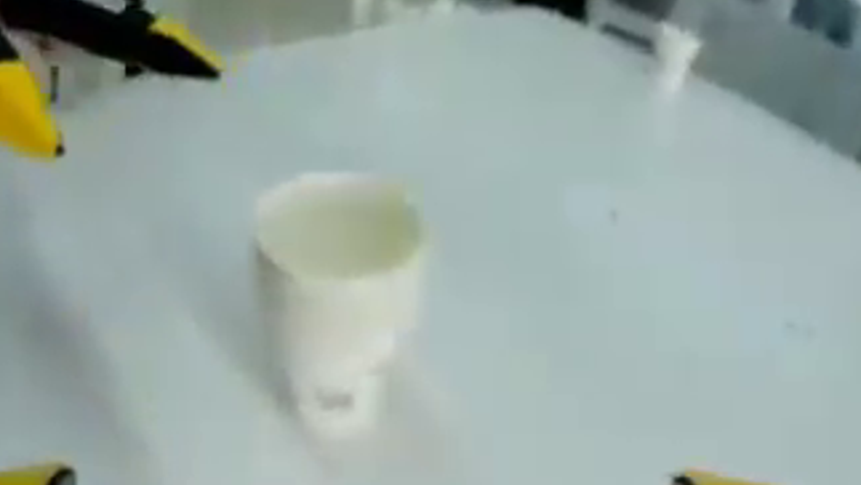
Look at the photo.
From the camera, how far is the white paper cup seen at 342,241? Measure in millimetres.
229 millimetres.
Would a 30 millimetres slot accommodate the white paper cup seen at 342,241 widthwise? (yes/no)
No.
